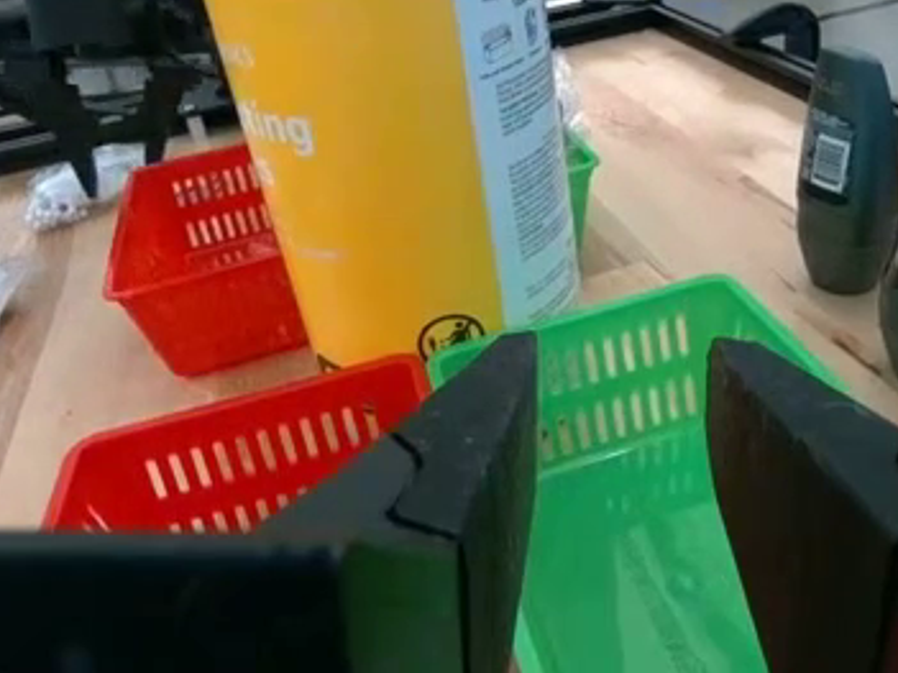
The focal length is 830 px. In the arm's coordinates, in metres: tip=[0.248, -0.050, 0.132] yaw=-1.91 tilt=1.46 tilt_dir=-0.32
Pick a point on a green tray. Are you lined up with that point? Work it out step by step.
Green tray: at (669, 385)
Where the gripper would land if lowered vertically: below the picture
Gap right in the picture ≈ 0.018 m
Gap up in the picture ≈ 0.155 m
Picture right, in the arm's axes = (cos(yaw), sin(yaw)) = (cos(-1.91), sin(-1.91)) = (-0.333, -0.943)
Picture up, in the arm's axes = (-sin(yaw), cos(yaw)) = (0.943, -0.333)
Move = gap right × picture right + gap up × picture up = 0.018 × (-0.333, -0.943) + 0.155 × (0.943, -0.333) = (0.140, -0.069) m
New position = tip + move = (0.248, -0.050) + (0.140, -0.069) = (0.388, -0.119) m
Length of the move = √(0.140² + (-0.069)²) = 0.156 m
Lined up (within 0.02 m)? 0.156 ≥ 0.02, so no
